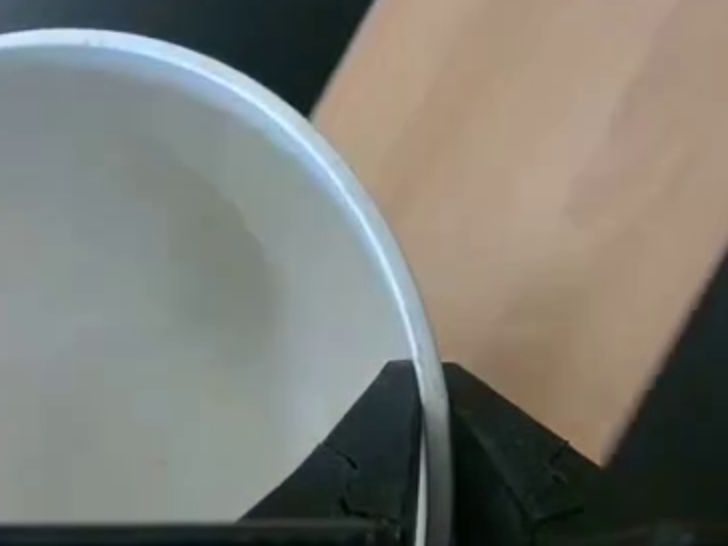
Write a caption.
A black gripper holds the rim of a white bowl beside a light wooden board.

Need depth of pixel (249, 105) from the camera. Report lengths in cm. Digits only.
11.1

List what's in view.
White bowl, black gripper fingers, light wooden board, dark surface

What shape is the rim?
The rim is curved, like part of a circle.

